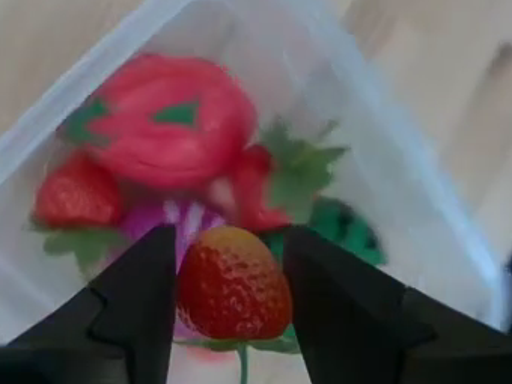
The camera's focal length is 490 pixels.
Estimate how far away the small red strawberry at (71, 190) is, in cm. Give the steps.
Physical span ≈ 3.1 cm
Opposite edges: (38, 192), (118, 188)
Apparent span = √((118 - 38)² + (192 - 188)²) = 80 px
Distance from the camera = focal length · physical span / apparent span = 490 · 3.1 / 80 = 19.0 cm
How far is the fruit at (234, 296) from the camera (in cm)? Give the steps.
Physical span ≈ 2.5 cm
Opposite edges: (234, 228), (234, 339)
Apparent span = 339 - 228 = 111 px
Distance from the camera = focal length · physical span / apparent span = 490 · 2.5 / 111 = 11.0 cm
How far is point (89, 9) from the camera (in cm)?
19.8
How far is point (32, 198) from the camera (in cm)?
20.2
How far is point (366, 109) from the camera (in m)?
0.158
